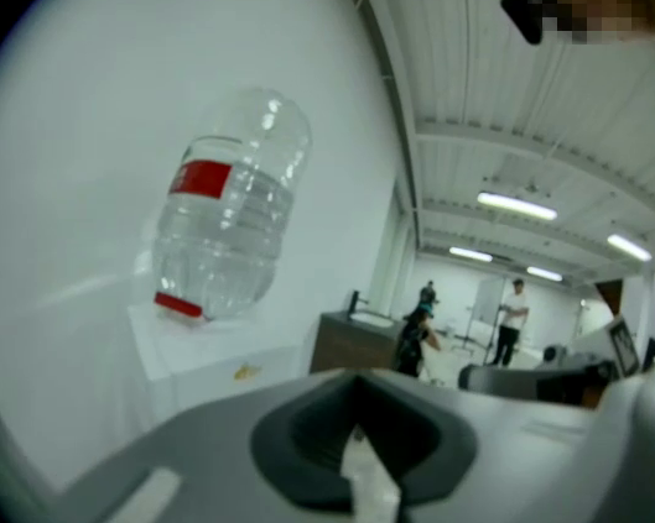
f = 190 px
1. How far off is the spot at pixel x=290, y=277 from whoever took this picture (inches)?
around 34.0 inches
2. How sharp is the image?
The image is rather soft and slightly blurry.
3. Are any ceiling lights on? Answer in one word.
Yes
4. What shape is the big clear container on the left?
It is roughly cylindrical with rounded shoulders.
5. What's the depth of the spot at pixel x=499, y=127 in this frame (inches)?
around 49.7 inches
